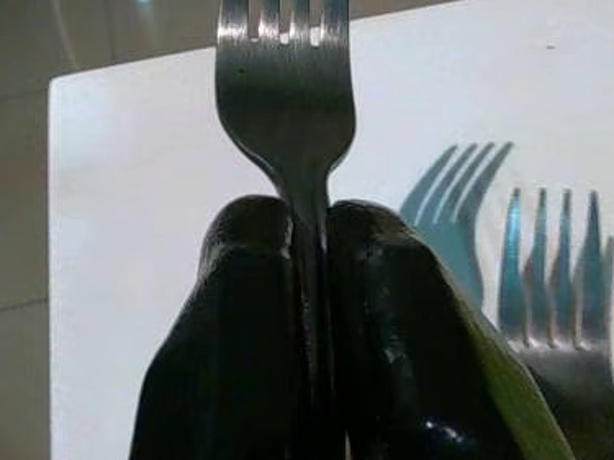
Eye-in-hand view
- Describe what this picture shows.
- Two dark gripper fingers hold a metal fork above a white tabletop, with another fork and a fork-shaped shadow on the right.
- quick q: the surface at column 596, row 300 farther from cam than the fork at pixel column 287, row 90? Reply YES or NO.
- YES
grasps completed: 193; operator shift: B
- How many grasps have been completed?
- 193 grasps
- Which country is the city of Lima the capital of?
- Lima is the capital of Peru.
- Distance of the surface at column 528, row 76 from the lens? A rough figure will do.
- 9 inches
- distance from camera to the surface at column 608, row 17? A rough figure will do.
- 10 inches
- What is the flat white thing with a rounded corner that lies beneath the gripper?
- A white tabletop
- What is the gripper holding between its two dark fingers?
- A metal fork
